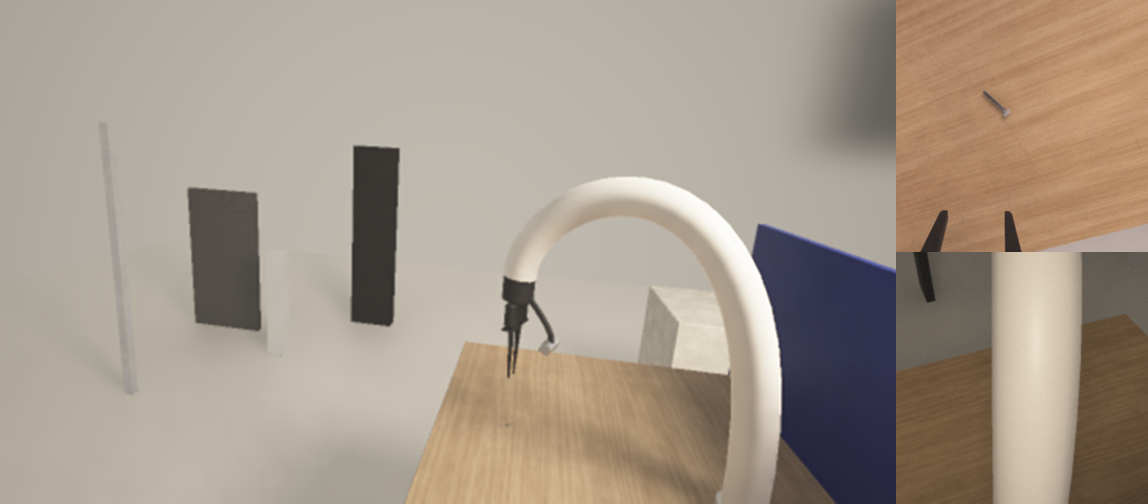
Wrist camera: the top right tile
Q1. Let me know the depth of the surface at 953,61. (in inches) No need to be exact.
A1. 8 inches

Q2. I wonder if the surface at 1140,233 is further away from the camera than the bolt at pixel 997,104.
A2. yes

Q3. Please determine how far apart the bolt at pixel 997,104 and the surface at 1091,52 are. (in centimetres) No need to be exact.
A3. 8 centimetres

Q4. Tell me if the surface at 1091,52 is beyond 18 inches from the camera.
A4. no

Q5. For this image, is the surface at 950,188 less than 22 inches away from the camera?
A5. yes

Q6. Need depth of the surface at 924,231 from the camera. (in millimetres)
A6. 274 millimetres

